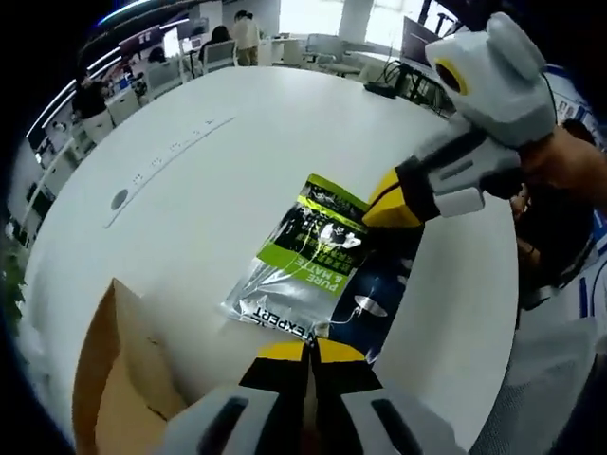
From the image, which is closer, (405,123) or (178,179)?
(178,179)

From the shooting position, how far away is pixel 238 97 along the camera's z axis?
349 mm

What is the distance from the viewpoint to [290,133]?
0.27 metres

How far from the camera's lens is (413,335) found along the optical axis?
5.90 inches

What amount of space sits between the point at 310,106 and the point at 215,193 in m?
0.27

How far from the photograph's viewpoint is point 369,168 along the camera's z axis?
0.24 m

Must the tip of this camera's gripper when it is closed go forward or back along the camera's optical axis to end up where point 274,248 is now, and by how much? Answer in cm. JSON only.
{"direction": "forward", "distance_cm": 4.2}

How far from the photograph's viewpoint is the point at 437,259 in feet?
0.61

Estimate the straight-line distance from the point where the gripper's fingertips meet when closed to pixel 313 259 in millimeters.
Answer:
54

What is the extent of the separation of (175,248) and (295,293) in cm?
13.4

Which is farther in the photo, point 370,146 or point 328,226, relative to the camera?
point 370,146

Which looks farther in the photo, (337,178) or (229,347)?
(337,178)

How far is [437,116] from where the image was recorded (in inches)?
16.67

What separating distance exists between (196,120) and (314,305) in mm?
411

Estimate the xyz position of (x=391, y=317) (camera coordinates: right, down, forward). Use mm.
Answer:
(57, 51, 134)

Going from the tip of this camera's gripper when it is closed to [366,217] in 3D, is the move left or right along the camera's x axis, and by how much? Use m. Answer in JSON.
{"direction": "right", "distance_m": 0.046}

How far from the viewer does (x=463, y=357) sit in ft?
0.45

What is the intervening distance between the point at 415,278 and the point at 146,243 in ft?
0.96

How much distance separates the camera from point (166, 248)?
16.9 centimetres

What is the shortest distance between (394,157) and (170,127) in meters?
0.45

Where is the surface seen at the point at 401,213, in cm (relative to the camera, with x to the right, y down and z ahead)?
(6.2, -2.4, 13.0)

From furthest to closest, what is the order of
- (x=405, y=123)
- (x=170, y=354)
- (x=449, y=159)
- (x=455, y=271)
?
(x=405, y=123) > (x=455, y=271) > (x=170, y=354) > (x=449, y=159)

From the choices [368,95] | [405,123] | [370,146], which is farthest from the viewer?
[368,95]

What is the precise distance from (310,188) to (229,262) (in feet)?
0.33

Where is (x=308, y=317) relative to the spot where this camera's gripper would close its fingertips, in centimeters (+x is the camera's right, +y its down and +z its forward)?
(-0.1, -0.1, 1.4)

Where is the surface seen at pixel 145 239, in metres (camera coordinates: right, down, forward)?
(-0.195, -0.010, 0.172)

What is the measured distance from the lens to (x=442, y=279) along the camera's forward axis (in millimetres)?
177
